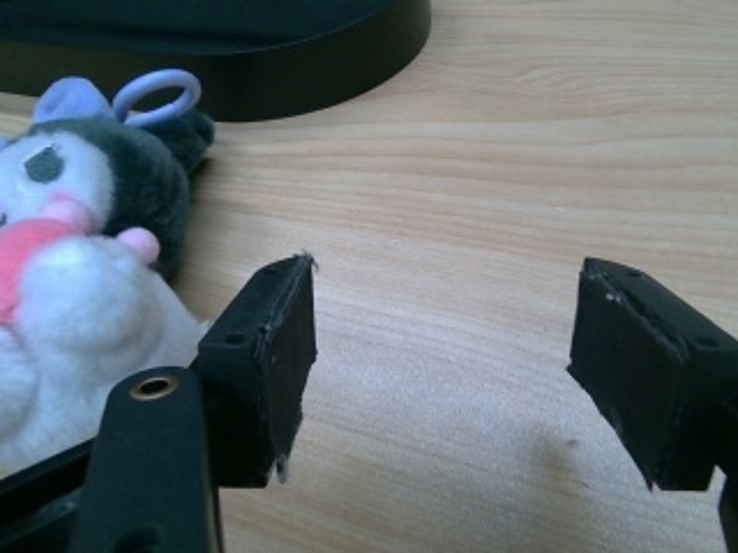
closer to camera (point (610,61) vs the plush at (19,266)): The plush at (19,266)
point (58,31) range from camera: 29.0 cm
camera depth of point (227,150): 20.3 cm
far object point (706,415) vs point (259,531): Point (259,531)
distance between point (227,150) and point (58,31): 17.0 cm
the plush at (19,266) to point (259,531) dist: 7.4 cm
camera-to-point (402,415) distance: 12.4 cm
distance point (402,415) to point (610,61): 18.0 cm
